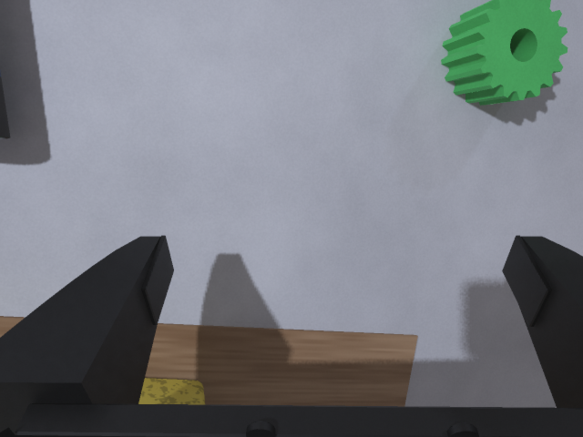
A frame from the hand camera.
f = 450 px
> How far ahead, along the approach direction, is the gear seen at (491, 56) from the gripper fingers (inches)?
2.4
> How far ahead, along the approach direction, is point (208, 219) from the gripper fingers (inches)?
1.2
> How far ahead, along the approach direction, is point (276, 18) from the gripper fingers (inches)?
2.8
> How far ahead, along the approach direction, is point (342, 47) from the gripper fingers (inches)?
2.8
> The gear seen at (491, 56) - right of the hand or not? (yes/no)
yes
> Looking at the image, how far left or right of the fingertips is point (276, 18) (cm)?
left: 1.9
